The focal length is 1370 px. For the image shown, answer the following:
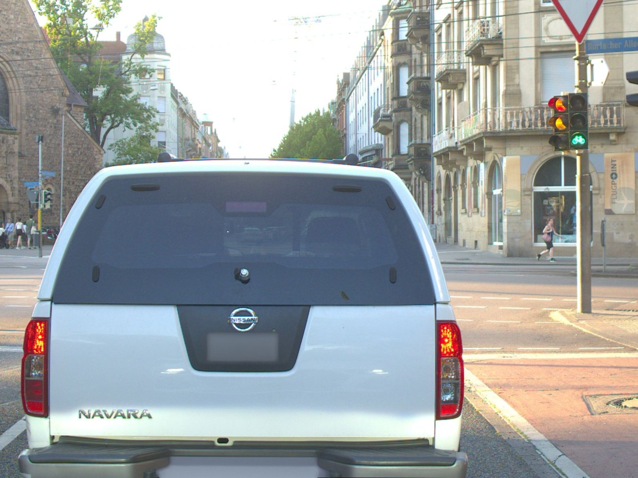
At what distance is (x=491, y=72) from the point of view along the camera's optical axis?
58.7 metres

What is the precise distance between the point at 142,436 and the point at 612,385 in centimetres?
734

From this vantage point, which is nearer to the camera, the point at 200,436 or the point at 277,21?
the point at 200,436

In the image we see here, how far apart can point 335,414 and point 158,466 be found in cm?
71

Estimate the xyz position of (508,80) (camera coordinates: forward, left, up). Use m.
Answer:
(54.87, -7.59, 6.34)

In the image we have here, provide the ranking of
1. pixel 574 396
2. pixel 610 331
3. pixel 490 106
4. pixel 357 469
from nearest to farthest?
pixel 357 469
pixel 574 396
pixel 610 331
pixel 490 106

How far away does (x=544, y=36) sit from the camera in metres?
50.9

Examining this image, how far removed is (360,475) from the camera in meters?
5.21

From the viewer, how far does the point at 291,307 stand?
533cm

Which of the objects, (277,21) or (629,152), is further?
(629,152)

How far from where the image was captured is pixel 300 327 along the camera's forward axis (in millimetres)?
5255

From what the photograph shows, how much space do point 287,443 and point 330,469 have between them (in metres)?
0.21

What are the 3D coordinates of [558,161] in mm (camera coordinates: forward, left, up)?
(51018, -8962, 2876)

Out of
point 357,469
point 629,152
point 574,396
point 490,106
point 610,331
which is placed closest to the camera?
point 357,469

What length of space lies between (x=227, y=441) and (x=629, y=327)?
13.1 metres

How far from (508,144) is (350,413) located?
46.8 metres

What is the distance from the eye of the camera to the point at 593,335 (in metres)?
16.7

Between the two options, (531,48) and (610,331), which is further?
(531,48)

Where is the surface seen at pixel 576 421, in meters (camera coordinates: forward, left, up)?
(10.14, -1.91, -1.35)

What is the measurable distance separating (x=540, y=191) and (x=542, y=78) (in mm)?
4187

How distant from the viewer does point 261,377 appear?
17.3ft

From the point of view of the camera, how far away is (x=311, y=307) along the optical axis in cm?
531

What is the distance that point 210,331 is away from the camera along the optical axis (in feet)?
17.2
